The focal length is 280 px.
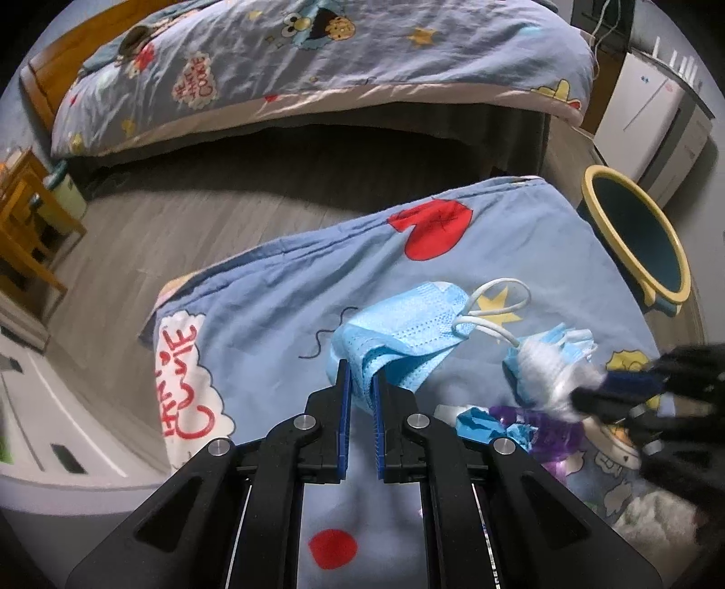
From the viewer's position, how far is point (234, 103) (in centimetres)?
46.2

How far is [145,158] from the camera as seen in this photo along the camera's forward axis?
804 millimetres

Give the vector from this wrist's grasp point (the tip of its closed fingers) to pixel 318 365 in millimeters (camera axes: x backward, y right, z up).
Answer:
(-80, -34, -17)

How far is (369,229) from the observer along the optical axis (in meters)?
0.251

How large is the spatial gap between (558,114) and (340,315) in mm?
412

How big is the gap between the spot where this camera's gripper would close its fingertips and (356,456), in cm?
9.2

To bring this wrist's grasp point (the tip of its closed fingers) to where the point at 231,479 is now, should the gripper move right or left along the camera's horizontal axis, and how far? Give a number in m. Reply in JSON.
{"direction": "left", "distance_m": 0.033}

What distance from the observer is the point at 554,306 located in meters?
0.224

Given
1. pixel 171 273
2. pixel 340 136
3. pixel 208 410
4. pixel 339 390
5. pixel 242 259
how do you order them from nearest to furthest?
pixel 339 390 → pixel 208 410 → pixel 242 259 → pixel 171 273 → pixel 340 136

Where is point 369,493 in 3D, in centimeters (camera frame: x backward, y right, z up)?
(-16.5, 0.5, -13.9)

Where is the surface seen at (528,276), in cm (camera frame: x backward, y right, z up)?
(-24.0, 16.3, 2.3)

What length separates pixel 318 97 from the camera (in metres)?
0.418

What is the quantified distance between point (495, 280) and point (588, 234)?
0.569ft

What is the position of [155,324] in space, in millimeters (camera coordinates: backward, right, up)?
(-225, -209, -26)

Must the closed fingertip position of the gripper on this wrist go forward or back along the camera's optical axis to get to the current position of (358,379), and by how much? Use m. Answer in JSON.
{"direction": "back", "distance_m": 0.026}

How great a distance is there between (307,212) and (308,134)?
345mm

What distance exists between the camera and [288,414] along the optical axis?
7.54 inches

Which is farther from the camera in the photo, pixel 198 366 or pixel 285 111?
pixel 285 111

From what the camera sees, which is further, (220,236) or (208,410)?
(220,236)

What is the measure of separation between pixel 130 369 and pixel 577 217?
848mm

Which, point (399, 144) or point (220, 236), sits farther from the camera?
point (399, 144)

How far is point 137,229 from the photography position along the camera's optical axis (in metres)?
0.624

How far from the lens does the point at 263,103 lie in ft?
1.487

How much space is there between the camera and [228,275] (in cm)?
23.3

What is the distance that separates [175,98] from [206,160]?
0.283 m

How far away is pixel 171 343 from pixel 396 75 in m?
0.492

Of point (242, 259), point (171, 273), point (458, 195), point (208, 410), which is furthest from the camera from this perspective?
point (171, 273)
